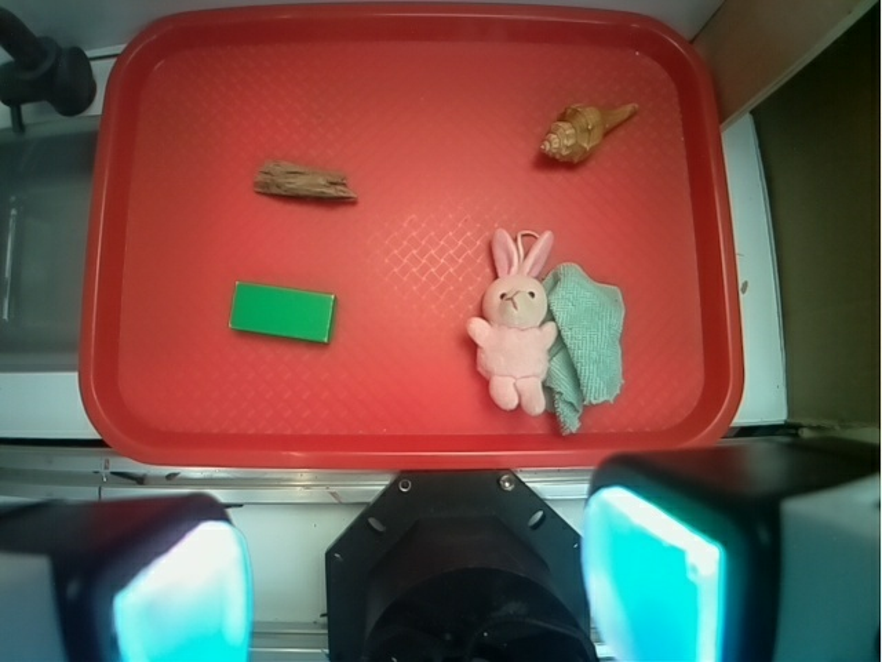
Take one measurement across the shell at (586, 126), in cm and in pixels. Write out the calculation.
Actual span ≈ 2.9 cm
Opposite edges: (570, 107), (600, 141)
Span in pixels = √((600 − 570)² + (141 − 107)²) = 45 px
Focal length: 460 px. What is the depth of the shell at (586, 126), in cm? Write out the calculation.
Depth = focal length × actual span / span in pixels = 460 × 2.9 / 45 = 29.6 cm
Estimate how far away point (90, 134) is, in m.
0.296
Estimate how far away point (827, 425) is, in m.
0.265
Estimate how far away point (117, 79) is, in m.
0.284
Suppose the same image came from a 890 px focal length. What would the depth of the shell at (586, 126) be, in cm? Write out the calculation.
Depth = focal length × actual span / span in pixels = 890 × 2.9 / 45 = 57.4 cm
